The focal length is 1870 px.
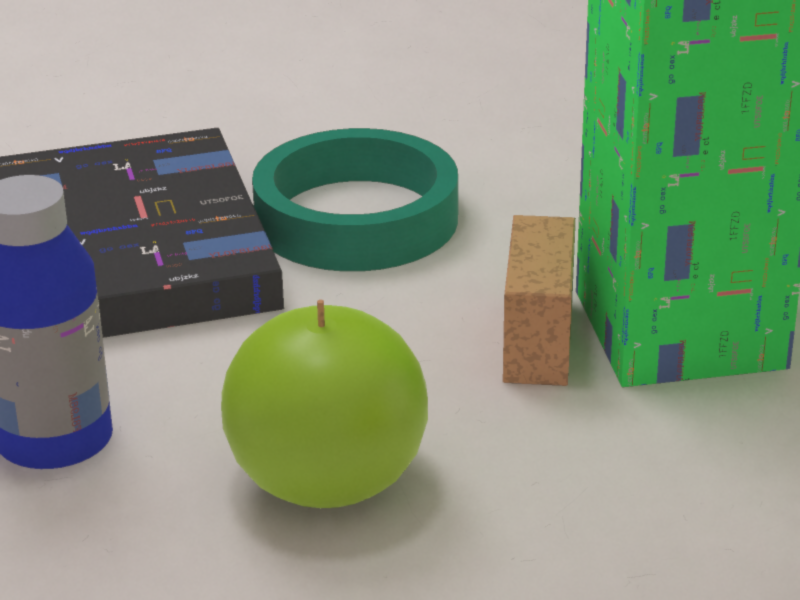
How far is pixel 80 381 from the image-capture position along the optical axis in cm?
70.6

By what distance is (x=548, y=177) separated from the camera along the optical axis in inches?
36.02

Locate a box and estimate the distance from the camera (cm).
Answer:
(538, 300), 74.1 cm

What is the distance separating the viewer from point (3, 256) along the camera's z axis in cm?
67.9

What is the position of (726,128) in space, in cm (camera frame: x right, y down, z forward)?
(12.3, -6.5, 70.4)

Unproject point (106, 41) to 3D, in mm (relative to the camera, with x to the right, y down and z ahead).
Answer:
(-166, -146, 1060)

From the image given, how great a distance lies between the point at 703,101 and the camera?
69.7 cm

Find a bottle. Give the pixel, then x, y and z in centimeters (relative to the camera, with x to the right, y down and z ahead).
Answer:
(48, 333), at (-12.9, 1.2, 68.8)

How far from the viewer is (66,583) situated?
0.66 metres

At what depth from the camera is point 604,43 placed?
0.73 metres

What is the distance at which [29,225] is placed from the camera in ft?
2.21

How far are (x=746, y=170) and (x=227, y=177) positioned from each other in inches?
10.49

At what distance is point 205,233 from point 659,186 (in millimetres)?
220

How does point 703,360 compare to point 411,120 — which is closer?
point 703,360

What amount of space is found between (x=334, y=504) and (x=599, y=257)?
171 mm

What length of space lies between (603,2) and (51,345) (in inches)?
9.80

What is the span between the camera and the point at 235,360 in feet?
2.23

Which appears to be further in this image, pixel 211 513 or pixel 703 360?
pixel 703 360
